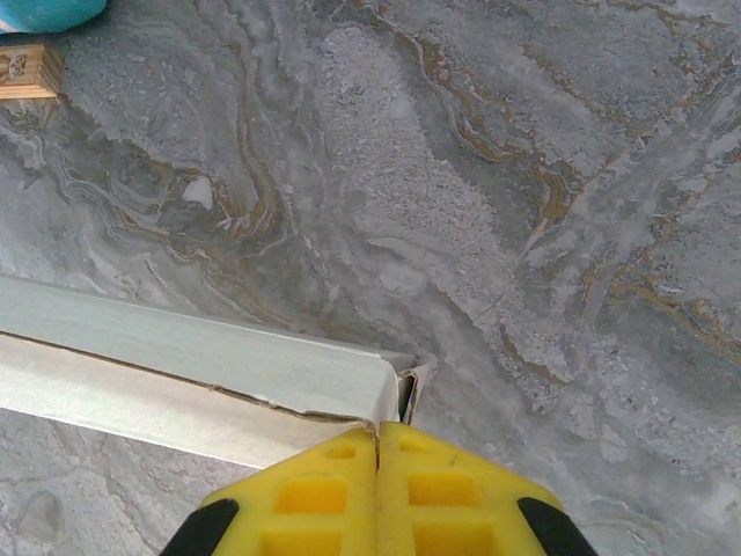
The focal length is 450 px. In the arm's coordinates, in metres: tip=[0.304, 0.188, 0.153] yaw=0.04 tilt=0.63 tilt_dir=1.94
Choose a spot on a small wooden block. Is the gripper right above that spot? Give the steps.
Small wooden block: at (29, 66)
Spot straight below the gripper: (440, 389)
Offset right in the picture ≈ -0.255 m
Offset up in the picture ≈ 0.206 m
Picture right, in the arm's axes = (cos(yaw), sin(yaw)) = (cos(0.04), sin(0.04)) = (0.999, 0.040)
Picture up, in the arm's axes = (-sin(yaw), cos(yaw)) = (-0.040, 0.999)
Move = offset right × picture right + offset up × picture up = -0.255 × (0.999, 0.040) + 0.206 × (-0.040, 0.999) = (-0.263, 0.196) m
New position = tip + move = (0.304, 0.188) + (-0.263, 0.196) = (0.041, 0.384) m
Distance to move = √((-0.263)² + 0.196²) = 0.328 m
Lined up (within 0.02 m)? 0.328 ≥ 0.02, so no
